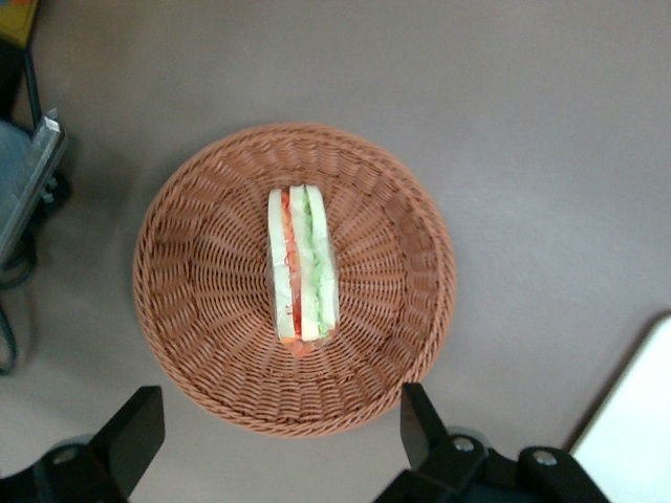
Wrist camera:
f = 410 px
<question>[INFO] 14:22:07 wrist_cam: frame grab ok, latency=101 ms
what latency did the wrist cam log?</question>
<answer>The wrist cam logged a latency of 101 ms.</answer>
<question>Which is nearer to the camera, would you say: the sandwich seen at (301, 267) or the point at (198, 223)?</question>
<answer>the sandwich seen at (301, 267)</answer>
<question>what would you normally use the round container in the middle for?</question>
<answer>It's normally used for holding or serving things like bread, fruit or snacks.</answer>
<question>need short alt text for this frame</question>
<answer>A wrapped sandwich sits in a round brown wicker basket on a grey surface, with black gripper parts at the bottom edge.</answer>
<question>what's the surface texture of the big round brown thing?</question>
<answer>woven wicker</answer>
